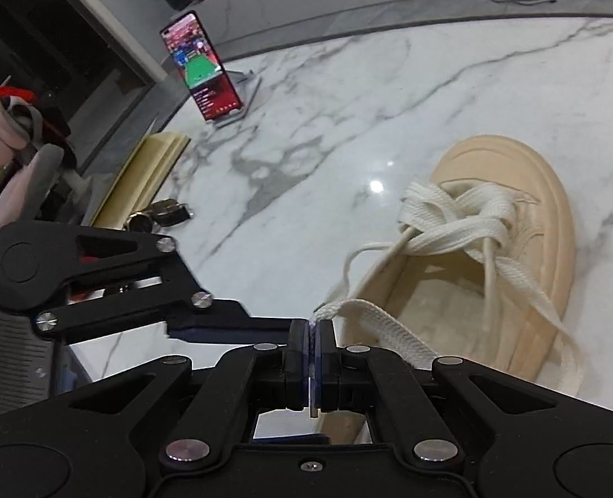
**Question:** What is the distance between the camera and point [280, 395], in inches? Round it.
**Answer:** About 4 inches

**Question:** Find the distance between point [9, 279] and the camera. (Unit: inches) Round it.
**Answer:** About 5 inches

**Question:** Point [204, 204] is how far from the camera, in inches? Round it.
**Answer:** About 20 inches

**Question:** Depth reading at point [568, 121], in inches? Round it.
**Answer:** About 11 inches

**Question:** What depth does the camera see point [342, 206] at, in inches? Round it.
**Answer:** About 15 inches

